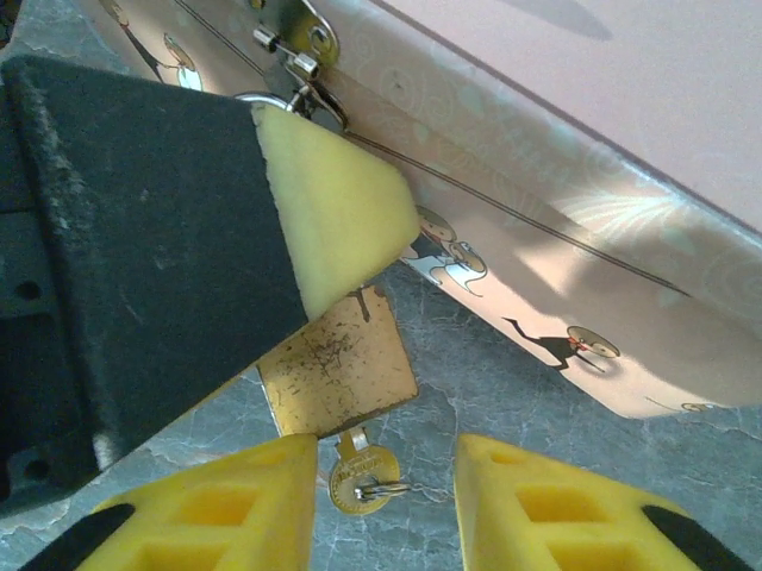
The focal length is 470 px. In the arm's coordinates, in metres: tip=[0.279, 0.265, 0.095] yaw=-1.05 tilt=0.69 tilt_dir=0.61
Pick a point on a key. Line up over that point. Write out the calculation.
Key: pixel (366, 466)
Where the gripper would land: (390, 451)
Gap right in the picture ≈ -0.005 m
Gap up in the picture ≈ -0.003 m
Picture right, in the arm's axes = (cos(yaw), sin(yaw)) = (cos(-1.05), sin(-1.05)) = (0.498, -0.867)
Picture up, in the arm's axes = (-sin(yaw), cos(yaw)) = (0.867, 0.498)
Move = gap right × picture right + gap up × picture up = -0.005 × (0.498, -0.867) + (-0.003) × (0.867, 0.498) = (-0.005, 0.003) m
New position = tip + move = (0.279, 0.265) + (-0.005, 0.003) = (0.274, 0.268) m
Distance to move = √((-0.005)² + 0.003²) = 0.006 m
Lined up already (within 0.02 m)? 0.006 < 0.02, so yes
